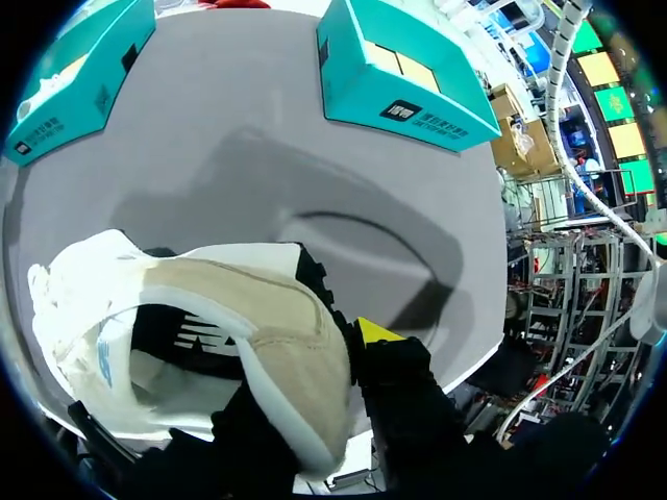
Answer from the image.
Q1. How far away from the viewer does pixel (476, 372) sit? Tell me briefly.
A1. Relative to the camera, pixel (476, 372) sits at a depth of 145.2cm.

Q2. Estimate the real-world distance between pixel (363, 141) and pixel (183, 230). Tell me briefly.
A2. The distance of pixel (363, 141) from pixel (183, 230) is about 31.8cm.

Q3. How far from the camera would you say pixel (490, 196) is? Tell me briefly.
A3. Seen from the camera, pixel (490, 196) lies at a depth of 54.3cm.

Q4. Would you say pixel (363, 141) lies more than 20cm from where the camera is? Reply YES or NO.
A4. YES

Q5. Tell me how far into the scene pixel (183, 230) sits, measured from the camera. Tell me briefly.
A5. In this image, the depth of pixel (183, 230) is roughly 24.0cm.

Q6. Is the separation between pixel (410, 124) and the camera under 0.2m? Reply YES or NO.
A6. NO

